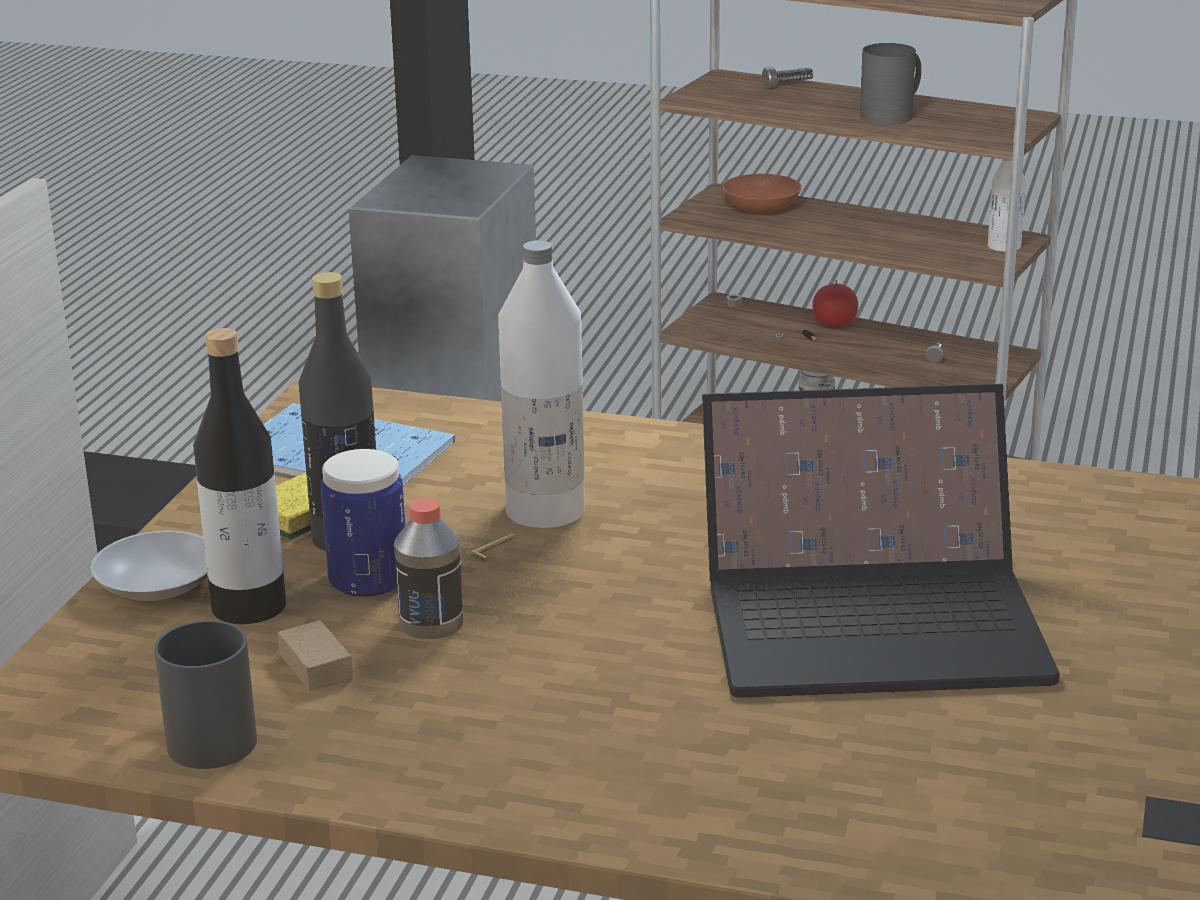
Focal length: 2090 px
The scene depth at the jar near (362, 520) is 6.9 ft.
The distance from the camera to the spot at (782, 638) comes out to 6.7 ft.
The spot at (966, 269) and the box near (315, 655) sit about 5.5 ft from each other.
